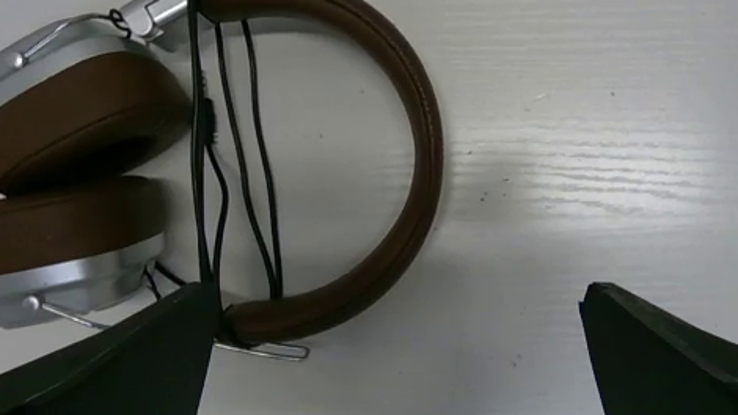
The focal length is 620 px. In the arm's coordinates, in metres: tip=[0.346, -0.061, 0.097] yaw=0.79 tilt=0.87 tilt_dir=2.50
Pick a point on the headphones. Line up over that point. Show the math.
Headphones: pixel (76, 104)
Spot straight below the gripper: (443, 259)
Offset right in the image ≈ -0.119 m
Offset up in the image ≈ 0.057 m
Image right, in the arm's axes = (cos(yaw), sin(yaw)) = (cos(0.79), sin(0.79)) = (0.704, 0.710)
Image up, in the arm's axes = (-sin(yaw), cos(yaw)) = (-0.710, 0.704)
Move = offset right × image right + offset up × image up = -0.119 × (0.704, 0.710) + 0.057 × (-0.710, 0.704) = (-0.124, -0.044) m
New position = tip + move = (0.346, -0.061) + (-0.124, -0.044) = (0.222, -0.105) m
Distance to move = √((-0.124)² + (-0.044)²) = 0.132 m
Lined up already (within 0.02 m)? 0.132 ≥ 0.02, so no
